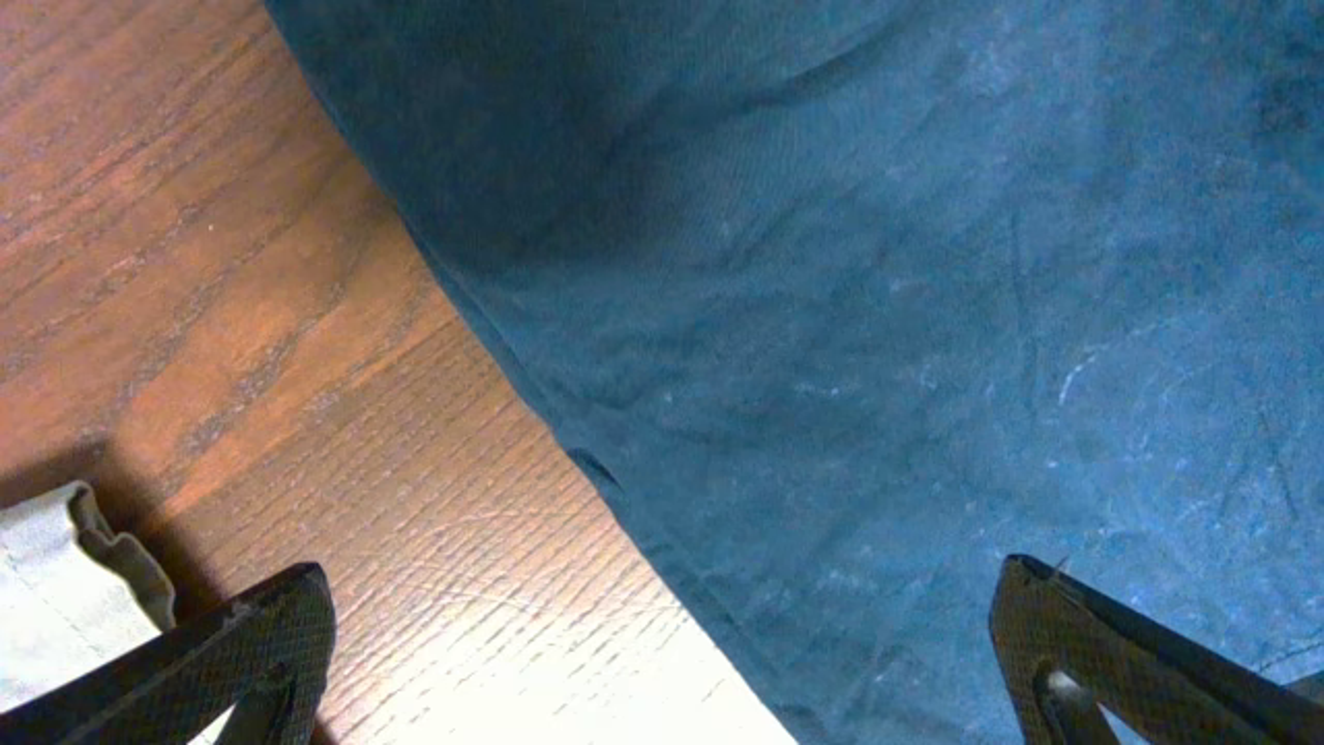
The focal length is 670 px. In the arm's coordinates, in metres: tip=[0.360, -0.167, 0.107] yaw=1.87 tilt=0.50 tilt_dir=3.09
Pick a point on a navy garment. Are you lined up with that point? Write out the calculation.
Navy garment: at (876, 255)
Spot straight below the gripper: (589, 498)
Offset right in the image ≈ 0.088 m
Offset up in the image ≈ 0.076 m
Image right, in the arm's axes = (cos(yaw), sin(yaw)) = (cos(1.87), sin(1.87)) = (-0.295, 0.956)
Image up, in the arm's axes = (-sin(yaw), cos(yaw)) = (-0.956, -0.295)
Move = offset right · image right + offset up · image up = 0.088 · (-0.295, 0.956) + 0.076 · (-0.956, -0.295) = (-0.099, 0.062) m
Target = tip + move = (0.360, -0.167) + (-0.099, 0.062) = (0.261, -0.105) m
Distance to move = √((-0.099)² + 0.062²) = 0.117 m
Lined up (within 0.02 m)? 0.117 ≥ 0.02, so no
